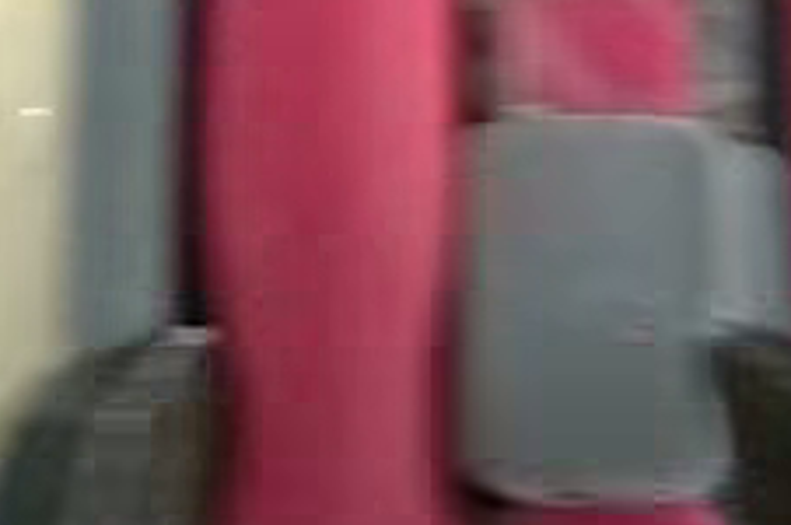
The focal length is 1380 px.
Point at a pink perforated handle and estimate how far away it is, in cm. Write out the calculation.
Pixel: (330, 113)
Edges: (200, 84), (452, 83)
Apparent size = √((452 - 200)² + (84 - 83)²) = 252 px
Real size ≈ 1.9 cm
Depth = focal length · real size / apparent size = 1380 · 1.9 / 252 = 10.4 cm
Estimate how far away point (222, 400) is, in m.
0.101
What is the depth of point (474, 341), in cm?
10.3
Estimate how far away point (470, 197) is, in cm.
10.5
